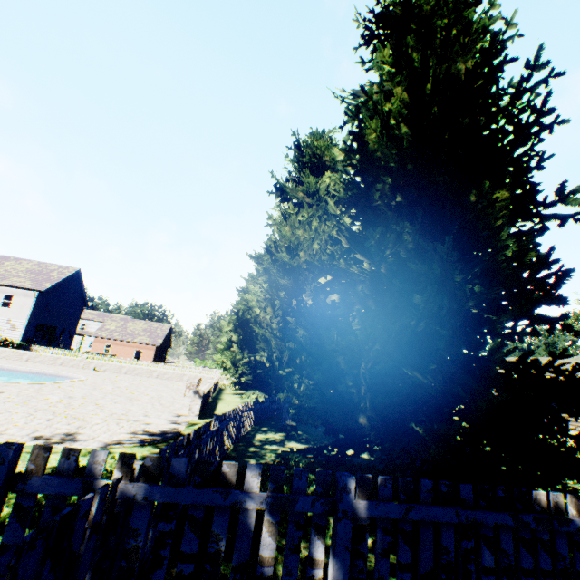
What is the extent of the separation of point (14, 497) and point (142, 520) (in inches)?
132

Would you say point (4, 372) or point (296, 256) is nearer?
point (296, 256)

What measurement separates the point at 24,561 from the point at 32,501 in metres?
1.04

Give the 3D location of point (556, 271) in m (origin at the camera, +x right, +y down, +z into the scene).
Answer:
(3.80, -0.26, 4.13)

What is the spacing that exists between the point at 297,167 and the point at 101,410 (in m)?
12.8

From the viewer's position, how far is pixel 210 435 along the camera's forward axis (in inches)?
212

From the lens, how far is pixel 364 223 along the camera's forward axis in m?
6.04

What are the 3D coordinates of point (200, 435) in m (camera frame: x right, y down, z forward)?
(-1.48, 2.42, 4.82)

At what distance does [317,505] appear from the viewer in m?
2.46

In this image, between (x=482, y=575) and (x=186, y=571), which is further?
(x=482, y=575)

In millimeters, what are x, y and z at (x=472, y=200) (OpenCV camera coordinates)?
(3077, -1504, 4887)

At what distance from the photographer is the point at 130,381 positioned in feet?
64.3

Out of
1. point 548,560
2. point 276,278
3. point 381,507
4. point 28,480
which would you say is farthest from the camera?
point 276,278

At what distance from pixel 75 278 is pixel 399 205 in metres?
45.3

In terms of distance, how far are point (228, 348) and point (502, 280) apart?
9.44m

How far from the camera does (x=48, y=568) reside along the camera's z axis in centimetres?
156

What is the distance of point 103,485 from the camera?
2.05 m

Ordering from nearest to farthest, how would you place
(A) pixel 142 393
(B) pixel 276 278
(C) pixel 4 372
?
(B) pixel 276 278 < (A) pixel 142 393 < (C) pixel 4 372

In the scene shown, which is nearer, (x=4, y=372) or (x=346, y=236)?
(x=346, y=236)

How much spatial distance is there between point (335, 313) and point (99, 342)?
5699cm

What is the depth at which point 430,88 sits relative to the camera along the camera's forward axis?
17.0 feet

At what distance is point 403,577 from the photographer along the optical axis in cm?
249

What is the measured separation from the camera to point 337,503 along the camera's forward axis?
2.48 metres
